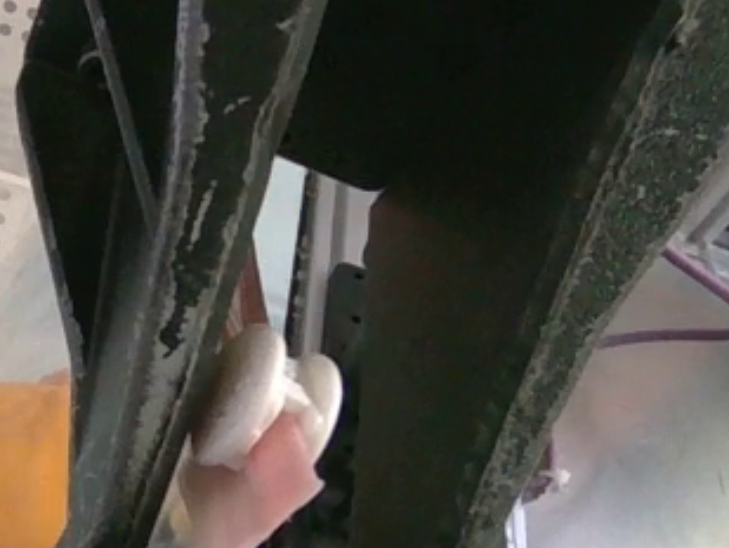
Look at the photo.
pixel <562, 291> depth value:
0.111 meters
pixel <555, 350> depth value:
0.112 meters
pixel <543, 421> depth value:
0.113 meters
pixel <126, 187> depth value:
0.133 meters
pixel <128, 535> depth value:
0.103 meters
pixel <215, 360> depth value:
0.104 meters
